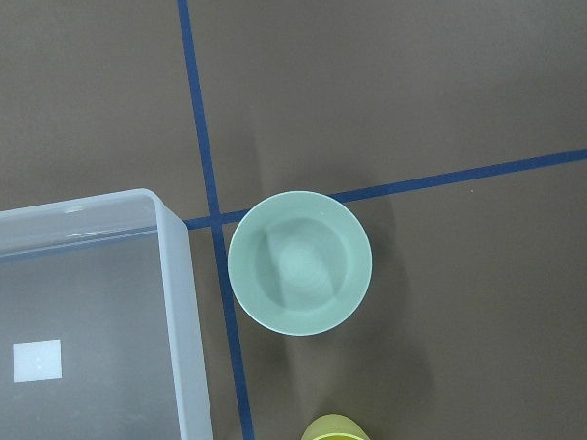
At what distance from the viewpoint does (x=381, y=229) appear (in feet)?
1.369

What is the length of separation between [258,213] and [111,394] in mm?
211

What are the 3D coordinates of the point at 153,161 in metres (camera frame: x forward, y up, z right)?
(0.431, 0.056, -0.134)

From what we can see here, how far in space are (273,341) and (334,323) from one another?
0.071 meters

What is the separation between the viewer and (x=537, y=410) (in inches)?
15.42

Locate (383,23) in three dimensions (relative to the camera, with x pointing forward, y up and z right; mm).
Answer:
(442, 193, 89)

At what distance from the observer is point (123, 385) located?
15.97 inches

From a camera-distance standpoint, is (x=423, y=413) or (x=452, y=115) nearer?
(x=423, y=413)

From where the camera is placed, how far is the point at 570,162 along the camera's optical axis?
0.419 m

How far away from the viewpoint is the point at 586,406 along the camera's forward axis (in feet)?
1.282

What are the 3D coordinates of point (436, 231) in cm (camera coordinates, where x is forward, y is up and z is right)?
(41.5, -1.0, 13.3)

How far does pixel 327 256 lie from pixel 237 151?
132 millimetres

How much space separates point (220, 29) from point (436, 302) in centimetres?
33.5

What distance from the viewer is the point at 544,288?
0.405 metres

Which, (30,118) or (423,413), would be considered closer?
(423,413)

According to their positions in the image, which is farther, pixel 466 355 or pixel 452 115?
pixel 452 115

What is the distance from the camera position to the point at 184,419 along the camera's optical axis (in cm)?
30.6

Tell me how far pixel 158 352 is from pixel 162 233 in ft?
0.465

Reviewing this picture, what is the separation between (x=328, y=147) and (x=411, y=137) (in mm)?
79

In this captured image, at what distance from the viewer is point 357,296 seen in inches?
14.75

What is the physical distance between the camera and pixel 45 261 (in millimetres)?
422
